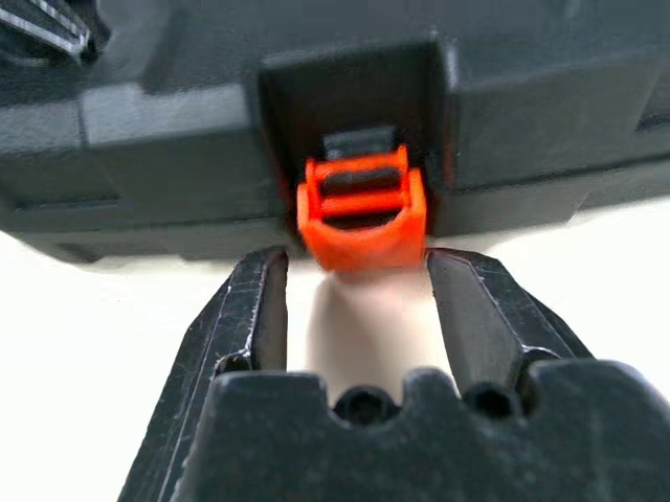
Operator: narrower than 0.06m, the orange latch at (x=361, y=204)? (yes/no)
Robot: yes
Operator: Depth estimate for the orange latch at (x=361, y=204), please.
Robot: around 3.7in
